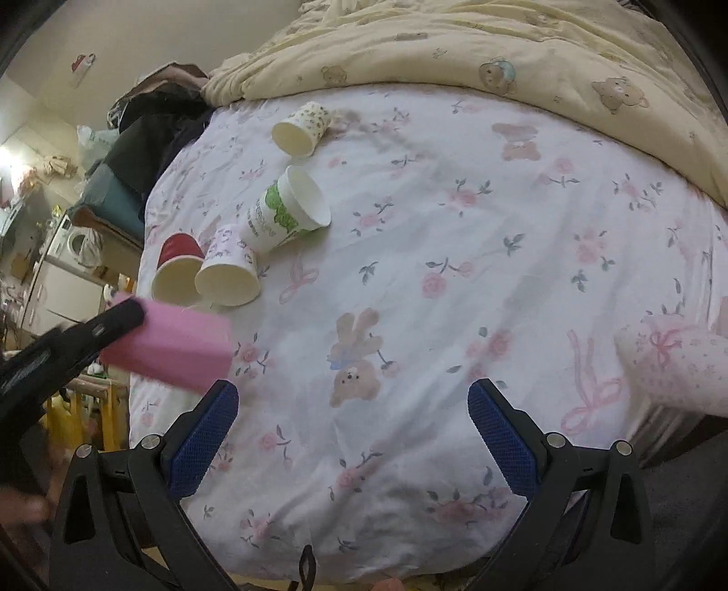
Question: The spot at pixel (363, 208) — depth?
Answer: The depth is 27.9 centimeters.

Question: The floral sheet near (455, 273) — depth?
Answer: The depth is 21.1 centimeters.

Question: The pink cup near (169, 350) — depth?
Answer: The depth is 15.1 centimeters.

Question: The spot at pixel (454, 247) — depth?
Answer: The depth is 22.0 centimeters.

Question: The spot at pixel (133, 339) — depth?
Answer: The depth is 13.3 centimeters.

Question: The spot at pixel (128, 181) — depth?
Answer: The depth is 49.3 centimeters.

